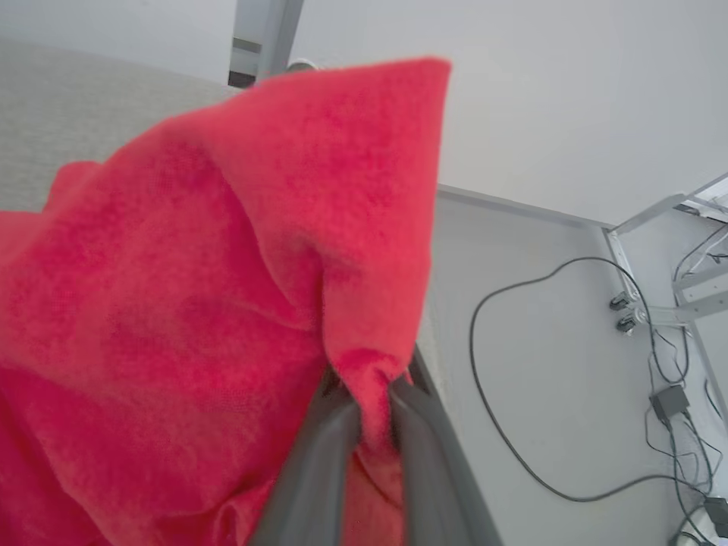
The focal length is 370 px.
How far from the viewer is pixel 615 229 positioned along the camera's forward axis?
3.662 feet

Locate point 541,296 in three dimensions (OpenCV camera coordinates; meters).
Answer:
(0.440, 0.057, 0.919)

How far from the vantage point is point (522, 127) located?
28.59 inches

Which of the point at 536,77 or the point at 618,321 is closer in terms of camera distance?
the point at 536,77

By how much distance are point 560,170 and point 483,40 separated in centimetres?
41.7

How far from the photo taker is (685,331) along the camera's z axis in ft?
3.375

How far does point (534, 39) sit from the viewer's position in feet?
1.851

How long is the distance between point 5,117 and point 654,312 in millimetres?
1292

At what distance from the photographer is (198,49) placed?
45.5 centimetres

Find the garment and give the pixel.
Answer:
(185, 303)

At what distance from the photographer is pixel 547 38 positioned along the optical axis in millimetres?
564

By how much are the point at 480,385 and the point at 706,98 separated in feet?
2.352

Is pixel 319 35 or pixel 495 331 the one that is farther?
pixel 495 331

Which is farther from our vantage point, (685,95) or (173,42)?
(685,95)

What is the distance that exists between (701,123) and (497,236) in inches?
18.61

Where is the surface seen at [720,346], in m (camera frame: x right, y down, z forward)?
(0.869, 0.179, 0.875)

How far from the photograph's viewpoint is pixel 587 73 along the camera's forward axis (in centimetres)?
62.6

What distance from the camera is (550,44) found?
57.4cm
